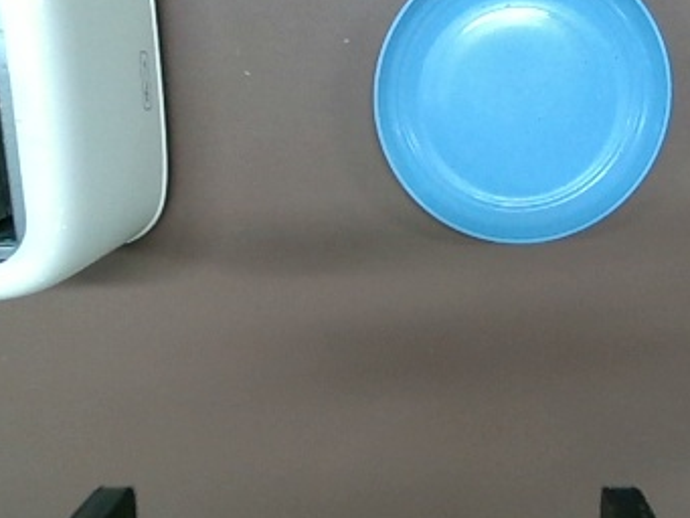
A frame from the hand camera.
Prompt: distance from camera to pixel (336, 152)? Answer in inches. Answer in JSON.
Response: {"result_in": 22.0}

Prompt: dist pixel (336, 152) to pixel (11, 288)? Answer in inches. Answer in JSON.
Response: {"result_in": 9.0}

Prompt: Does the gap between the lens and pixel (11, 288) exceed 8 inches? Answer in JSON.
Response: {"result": true}

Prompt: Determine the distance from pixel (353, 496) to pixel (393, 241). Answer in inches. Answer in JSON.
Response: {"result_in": 8.3}

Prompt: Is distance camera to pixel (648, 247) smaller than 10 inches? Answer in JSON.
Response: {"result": false}

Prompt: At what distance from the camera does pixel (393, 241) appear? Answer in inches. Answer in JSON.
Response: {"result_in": 22.5}

